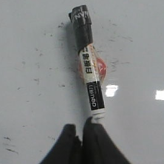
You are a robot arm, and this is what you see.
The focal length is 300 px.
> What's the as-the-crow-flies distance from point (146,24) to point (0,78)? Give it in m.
0.171 m
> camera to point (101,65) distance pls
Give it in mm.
313 mm
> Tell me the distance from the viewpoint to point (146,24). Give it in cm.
33.0 cm
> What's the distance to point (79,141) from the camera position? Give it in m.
0.116 m
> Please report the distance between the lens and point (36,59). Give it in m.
0.326 m
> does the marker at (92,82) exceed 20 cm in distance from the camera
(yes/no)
yes
